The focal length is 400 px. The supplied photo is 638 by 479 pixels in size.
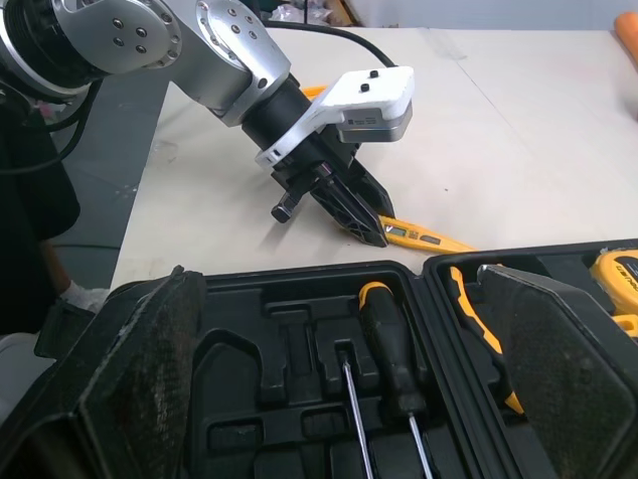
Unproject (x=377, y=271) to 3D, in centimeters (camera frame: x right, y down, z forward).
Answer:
(3.8, 2.1, 25.5)

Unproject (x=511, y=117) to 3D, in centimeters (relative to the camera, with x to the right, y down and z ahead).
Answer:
(22.2, -14.1, 45.4)

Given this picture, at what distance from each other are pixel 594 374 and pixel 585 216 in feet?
1.10

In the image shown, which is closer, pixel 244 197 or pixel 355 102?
pixel 355 102

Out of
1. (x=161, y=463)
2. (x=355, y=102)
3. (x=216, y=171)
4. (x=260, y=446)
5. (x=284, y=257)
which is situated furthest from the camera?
(x=216, y=171)

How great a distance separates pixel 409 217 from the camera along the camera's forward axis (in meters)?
0.32

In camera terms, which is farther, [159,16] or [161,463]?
[159,16]

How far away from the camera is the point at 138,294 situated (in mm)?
74

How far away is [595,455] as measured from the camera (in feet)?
0.20

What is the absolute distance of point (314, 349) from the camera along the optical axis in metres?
0.23

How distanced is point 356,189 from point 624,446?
259mm

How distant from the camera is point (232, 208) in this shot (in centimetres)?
32.5

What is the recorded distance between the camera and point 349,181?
0.29 metres

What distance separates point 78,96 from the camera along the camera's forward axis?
0.28 meters

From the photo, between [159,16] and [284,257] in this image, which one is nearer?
[159,16]

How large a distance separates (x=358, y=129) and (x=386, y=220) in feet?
0.29

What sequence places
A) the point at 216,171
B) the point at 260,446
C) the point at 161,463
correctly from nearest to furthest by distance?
the point at 161,463 → the point at 260,446 → the point at 216,171

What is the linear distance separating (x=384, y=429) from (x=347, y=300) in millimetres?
80

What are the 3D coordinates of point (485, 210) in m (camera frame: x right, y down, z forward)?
(0.141, -0.024, 0.335)

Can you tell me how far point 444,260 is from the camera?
26.0 cm

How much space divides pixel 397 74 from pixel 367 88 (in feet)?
0.07

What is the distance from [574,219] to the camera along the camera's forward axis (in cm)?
33.2

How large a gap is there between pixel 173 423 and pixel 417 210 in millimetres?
285
